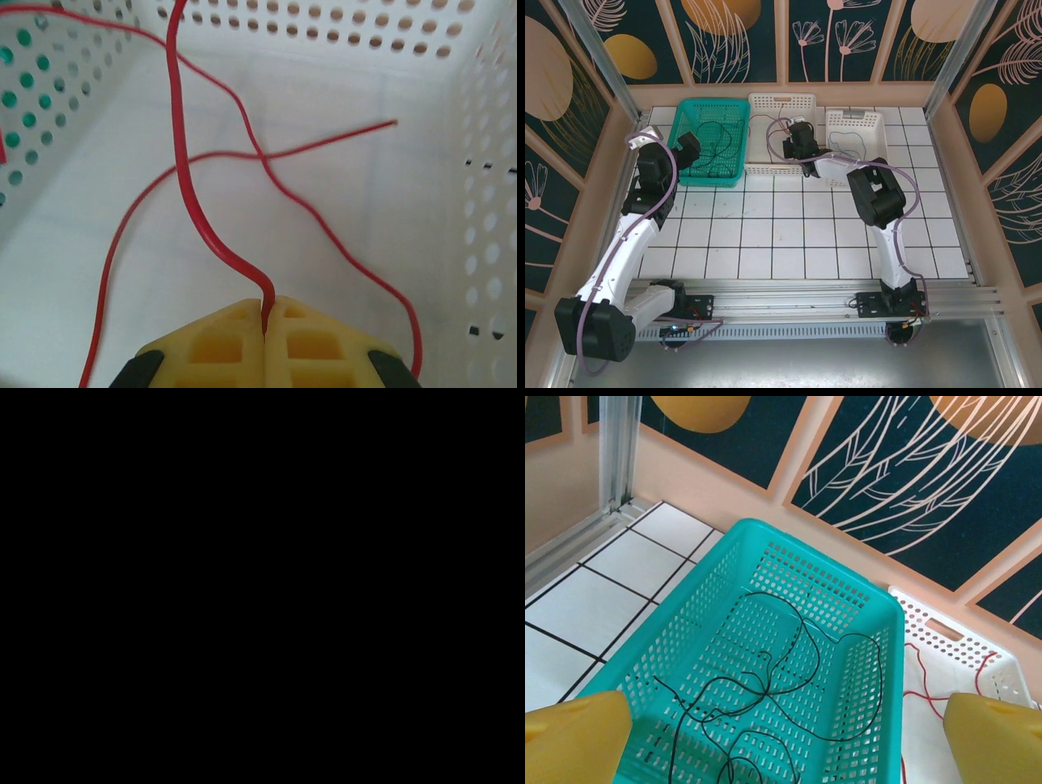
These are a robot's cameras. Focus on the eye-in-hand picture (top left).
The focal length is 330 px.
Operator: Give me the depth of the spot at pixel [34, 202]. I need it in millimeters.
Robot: That's 192 millimeters.
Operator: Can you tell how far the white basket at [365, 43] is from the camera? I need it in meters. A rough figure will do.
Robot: Roughly 0.22 meters from the viewpoint.
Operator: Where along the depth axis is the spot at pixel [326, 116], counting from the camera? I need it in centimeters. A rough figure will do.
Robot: Roughly 22 centimeters from the viewpoint.
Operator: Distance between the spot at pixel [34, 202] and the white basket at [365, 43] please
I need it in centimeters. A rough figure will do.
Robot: Just about 24 centimeters.
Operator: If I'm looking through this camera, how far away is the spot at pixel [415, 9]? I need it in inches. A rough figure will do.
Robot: Maybe 8 inches.
